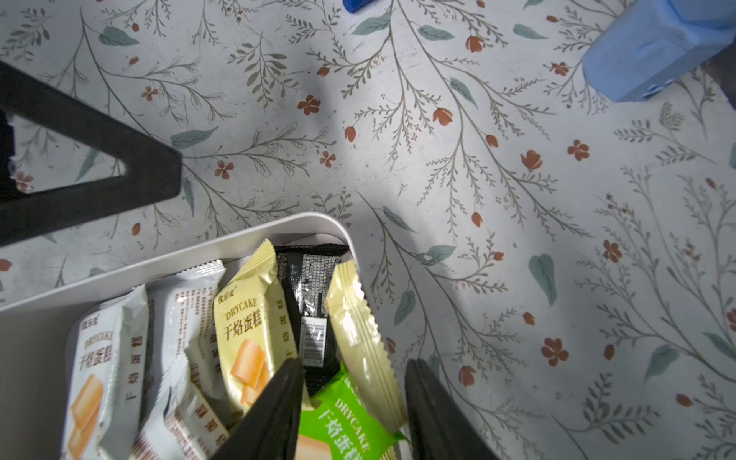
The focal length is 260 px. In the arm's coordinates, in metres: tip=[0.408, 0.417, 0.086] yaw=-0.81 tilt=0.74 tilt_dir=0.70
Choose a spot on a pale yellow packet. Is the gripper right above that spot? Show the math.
Pale yellow packet: at (364, 353)
Spot straight below the gripper: (358, 371)
Error right in the image ≈ 0.002 m
Error up in the image ≈ 0.005 m
Image right, in the arm's axes = (cos(yaw), sin(yaw)) = (cos(-0.81), sin(-0.81)) = (0.689, -0.724)
Image up, in the arm's axes = (-sin(yaw), cos(yaw)) = (0.724, 0.689)
Move = error right × image right + error up × image up = 0.002 × (0.689, -0.724) + 0.005 × (0.724, 0.689) = (0.005, 0.002) m
Target = tip + move = (0.408, 0.417) + (0.005, 0.002) = (0.413, 0.419) m
Length of the move = √(0.005² + 0.002²) = 0.005 m
Lined up (within 0.02 m)? 0.005 < 0.02, so yes
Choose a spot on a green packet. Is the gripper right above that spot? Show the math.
Green packet: at (341, 433)
Spot straight below the gripper: (358, 371)
Error right in the image ≈ -0.006 m
Error up in the image ≈ -0.037 m
Image right, in the arm's axes = (cos(yaw), sin(yaw)) = (cos(-0.81), sin(-0.81)) = (0.689, -0.724)
Image up, in the arm's axes = (-sin(yaw), cos(yaw)) = (0.724, 0.689)
Move = error right × image right + error up × image up = -0.006 × (0.689, -0.724) + (-0.037) × (0.724, 0.689) = (-0.031, -0.021) m
Target = tip + move = (0.408, 0.417) + (-0.031, -0.021) = (0.377, 0.396) m
Length of the move = √((-0.031)² + (-0.021)²) = 0.037 m
Lined up (within 0.02 m)? 0.037 ≥ 0.02, so no
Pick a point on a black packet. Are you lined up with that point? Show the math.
Black packet: at (308, 264)
Spot straight below the gripper: (358, 371)
Error right in the image ≈ -0.028 m
Error up in the image ≈ 0.043 m
Image right, in the arm's axes = (cos(yaw), sin(yaw)) = (cos(-0.81), sin(-0.81)) = (0.689, -0.724)
Image up, in the arm's axes = (-sin(yaw), cos(yaw)) = (0.724, 0.689)
Move = error right × image right + error up × image up = -0.028 × (0.689, -0.724) + 0.043 × (0.724, 0.689) = (0.012, 0.050) m
Target = tip + move = (0.408, 0.417) + (0.012, 0.050) = (0.420, 0.467) m
Length of the move = √(0.012² + 0.050²) = 0.051 m
Lined up (within 0.02 m)? 0.051 ≥ 0.02, so no
